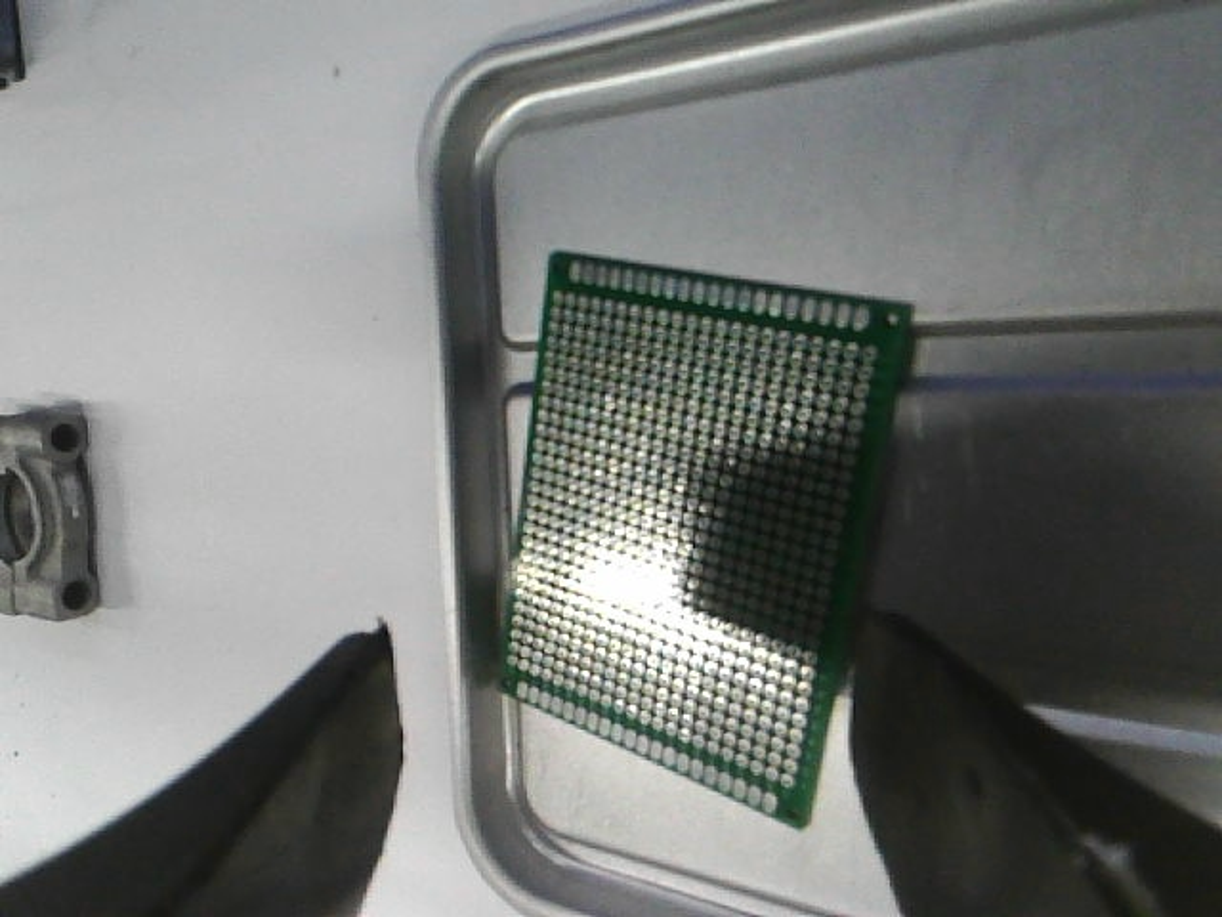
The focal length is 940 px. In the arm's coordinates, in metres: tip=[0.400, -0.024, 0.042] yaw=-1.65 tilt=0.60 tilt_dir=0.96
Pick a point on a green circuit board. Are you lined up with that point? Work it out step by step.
Green circuit board: pixel (711, 419)
Where the gripper would land, going straight down: (739, 628)
Offset right in the image ≈ -0.004 m
Offset up in the image ≈ 0.033 m
Image right, in the arm's axes = (cos(yaw), sin(yaw)) = (cos(-1.65), sin(-1.65)) = (-0.079, -0.997)
Image up, in the arm's axes = (-sin(yaw), cos(yaw)) = (0.997, -0.079)
Move = offset right · image right + offset up · image up = -0.004 · (-0.079, -0.997) + 0.033 · (0.997, -0.079) = (0.033, 0.001) m
Goal = tip + move = (0.400, -0.024) + (0.033, 0.001) = (0.433, -0.023) m
Distance to move = √(0.033² + 0.001²) = 0.033 m
Lined up (within 0.02 m)? 0.033 ≥ 0.02, so no
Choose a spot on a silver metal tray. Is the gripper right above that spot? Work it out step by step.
Silver metal tray: pixel (995, 163)
Where the gripper would land, going straight down: (739, 628)
Offset right in the image ≈ 0.037 m
Offset up in the image ≈ 0.065 m
Image right, in the arm's axes = (cos(yaw), sin(yaw)) = (cos(-1.65), sin(-1.65)) = (-0.079, -0.997)
Image up, in the arm's axes = (-sin(yaw), cos(yaw)) = (0.997, -0.079)
Move = offset right · image right + offset up · image up = 0.037 · (-0.079, -0.997) + 0.065 · (0.997, -0.079) = (0.062, -0.042) m
Goal = tip + move = (0.400, -0.024) + (0.062, -0.042) = (0.462, -0.066) m
Distance to move = √(0.062² + (-0.042)²) = 0.075 m
Lined up (within 0.02 m)? 0.075 ≥ 0.02, so no
